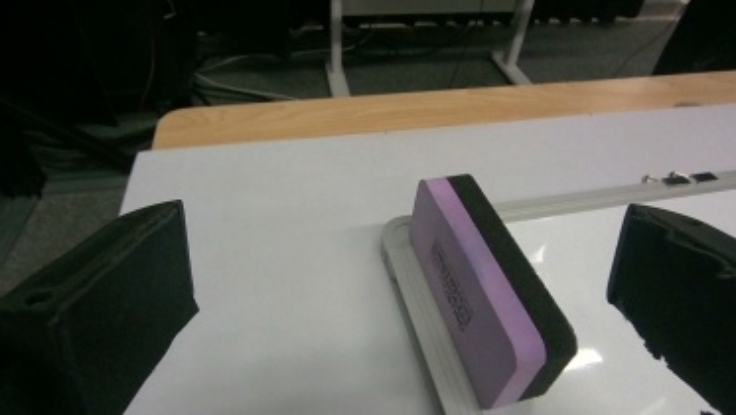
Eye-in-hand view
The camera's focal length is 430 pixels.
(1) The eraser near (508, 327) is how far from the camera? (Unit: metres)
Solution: 0.164
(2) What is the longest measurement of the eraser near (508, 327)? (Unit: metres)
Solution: 0.107
